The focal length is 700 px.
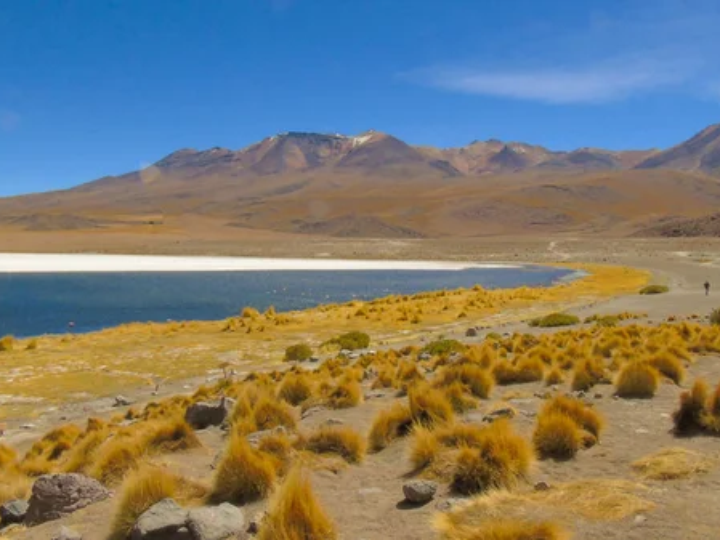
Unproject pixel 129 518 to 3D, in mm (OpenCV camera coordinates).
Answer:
(-1824, 1970, 5627)

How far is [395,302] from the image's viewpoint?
34.2 metres

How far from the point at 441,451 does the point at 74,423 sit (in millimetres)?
8386

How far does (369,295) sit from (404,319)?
18.7 metres

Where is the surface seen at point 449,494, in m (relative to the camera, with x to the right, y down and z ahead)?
(0.75, 1.86, 5.74)

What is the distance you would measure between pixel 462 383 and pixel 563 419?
3518 millimetres

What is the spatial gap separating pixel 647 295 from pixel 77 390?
25843mm

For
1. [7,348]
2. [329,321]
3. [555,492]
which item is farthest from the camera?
[329,321]

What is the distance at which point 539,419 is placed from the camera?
22.9ft

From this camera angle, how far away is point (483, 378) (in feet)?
33.6

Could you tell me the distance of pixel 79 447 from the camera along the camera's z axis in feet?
29.4

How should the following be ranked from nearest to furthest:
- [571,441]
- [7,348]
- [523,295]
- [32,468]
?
1. [571,441]
2. [32,468]
3. [7,348]
4. [523,295]

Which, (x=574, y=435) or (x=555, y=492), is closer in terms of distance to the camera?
(x=555, y=492)

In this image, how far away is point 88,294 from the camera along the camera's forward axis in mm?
44294

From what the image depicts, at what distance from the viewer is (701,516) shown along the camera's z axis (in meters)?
4.81

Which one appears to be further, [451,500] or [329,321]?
[329,321]

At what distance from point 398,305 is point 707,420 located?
82.3ft

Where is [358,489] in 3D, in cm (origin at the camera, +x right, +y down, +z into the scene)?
(-1, 199, 633)

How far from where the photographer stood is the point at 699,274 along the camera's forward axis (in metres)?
47.3

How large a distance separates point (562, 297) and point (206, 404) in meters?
28.1

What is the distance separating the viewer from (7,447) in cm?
1038

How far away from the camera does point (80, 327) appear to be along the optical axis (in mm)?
29547

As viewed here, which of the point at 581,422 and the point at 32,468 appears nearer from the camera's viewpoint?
the point at 581,422
